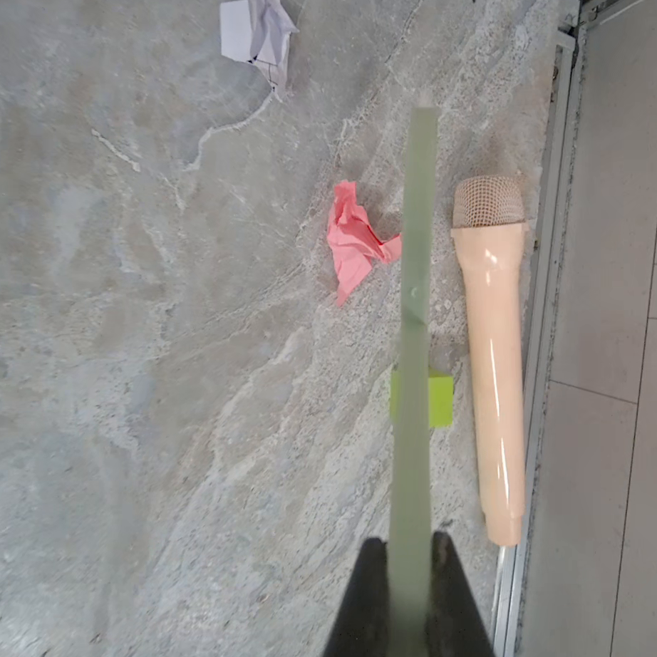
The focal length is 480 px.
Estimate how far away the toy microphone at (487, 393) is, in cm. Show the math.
Physical span: about 22.7 cm
Endpoints: (486, 530), (490, 174)
Span in the image = sqrt((490 - 486)^2 + (530 - 174)^2) = 356 px
Distance from the camera = focal length * physical span / span in the image = 480 * 22.7 / 356 = 30.6 cm
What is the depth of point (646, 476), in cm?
33.8
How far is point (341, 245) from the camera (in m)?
0.287
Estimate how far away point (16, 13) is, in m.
0.228
